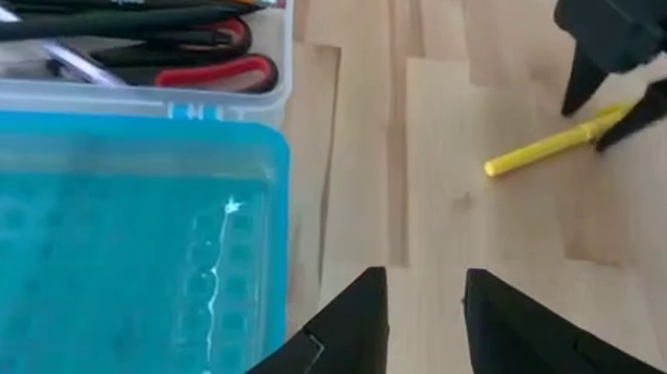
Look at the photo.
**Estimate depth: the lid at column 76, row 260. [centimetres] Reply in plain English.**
From the lens, the lid at column 76, row 260 is about 24.6 cm away.

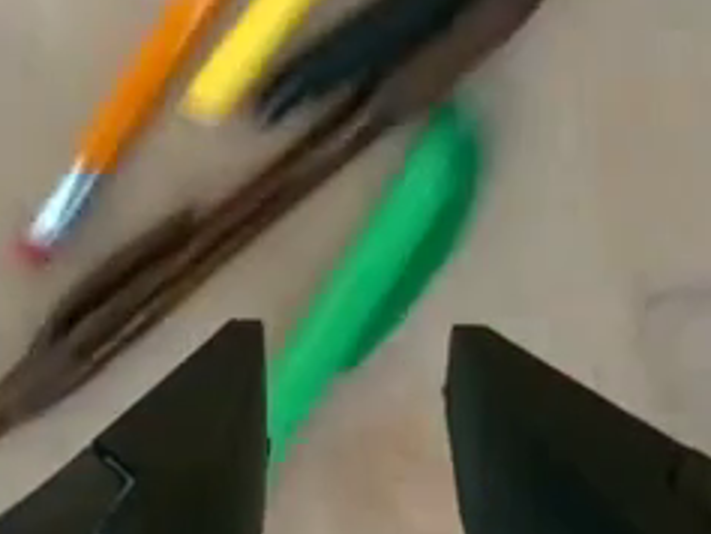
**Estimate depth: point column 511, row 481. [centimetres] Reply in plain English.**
From the lens, point column 511, row 481 is about 8.7 cm away.

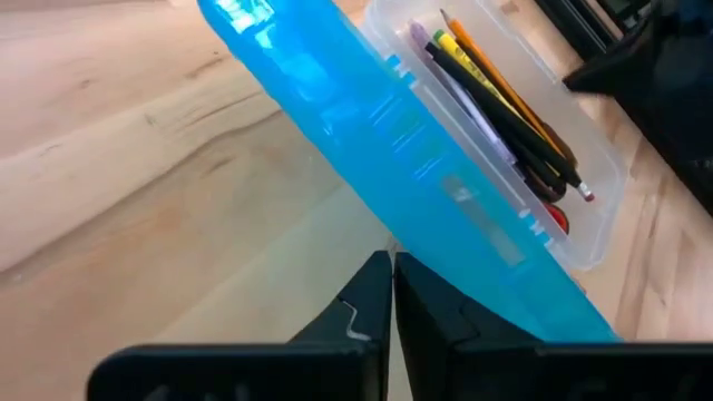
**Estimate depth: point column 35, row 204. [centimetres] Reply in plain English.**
From the lens, point column 35, row 204 is about 14.5 cm away.

